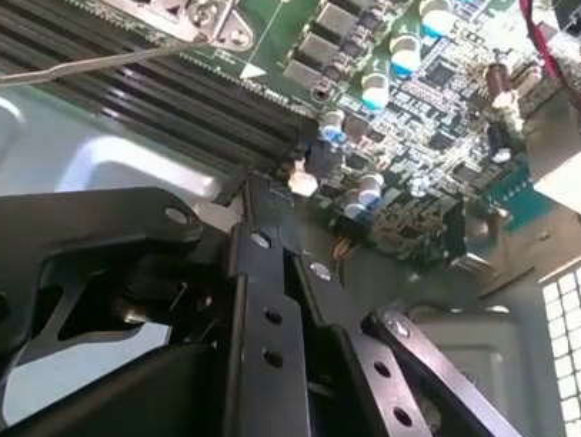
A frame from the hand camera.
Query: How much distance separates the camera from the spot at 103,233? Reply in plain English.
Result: The camera sees the spot at 103,233 at a depth of 90 millimetres.
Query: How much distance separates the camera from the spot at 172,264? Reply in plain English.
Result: The camera sees the spot at 172,264 at a depth of 105 millimetres.
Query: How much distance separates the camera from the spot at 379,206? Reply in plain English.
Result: The camera sees the spot at 379,206 at a depth of 220 millimetres.
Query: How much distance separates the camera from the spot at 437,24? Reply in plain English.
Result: The camera sees the spot at 437,24 at a depth of 150 millimetres.
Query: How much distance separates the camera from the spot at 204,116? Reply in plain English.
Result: The camera sees the spot at 204,116 at a depth of 195 millimetres.
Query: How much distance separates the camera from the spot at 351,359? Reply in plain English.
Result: The camera sees the spot at 351,359 at a depth of 92 millimetres.
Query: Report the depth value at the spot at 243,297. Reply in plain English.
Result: The estimated depth of the spot at 243,297 from the camera is 91 millimetres.
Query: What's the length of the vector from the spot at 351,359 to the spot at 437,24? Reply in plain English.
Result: The estimated distance from the spot at 437,24 to the spot at 351,359 is 98 millimetres.
